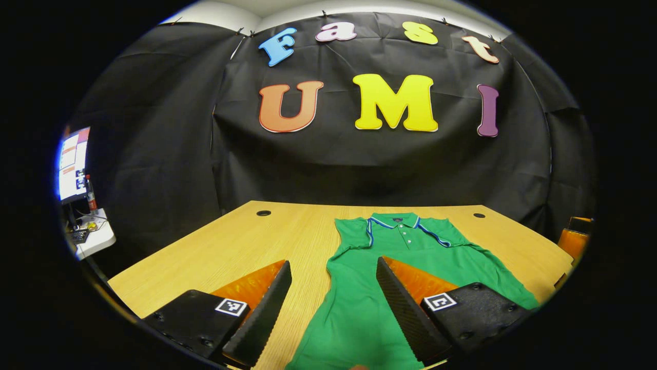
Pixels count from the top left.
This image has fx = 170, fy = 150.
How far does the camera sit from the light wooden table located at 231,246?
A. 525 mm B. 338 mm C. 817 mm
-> B
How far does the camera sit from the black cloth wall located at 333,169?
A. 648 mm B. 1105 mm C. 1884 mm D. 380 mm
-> A
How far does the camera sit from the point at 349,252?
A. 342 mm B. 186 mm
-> A
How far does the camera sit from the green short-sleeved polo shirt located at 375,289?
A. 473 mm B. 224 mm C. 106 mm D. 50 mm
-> B
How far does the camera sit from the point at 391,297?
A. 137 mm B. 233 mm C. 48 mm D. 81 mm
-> D
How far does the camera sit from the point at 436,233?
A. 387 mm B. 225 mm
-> A
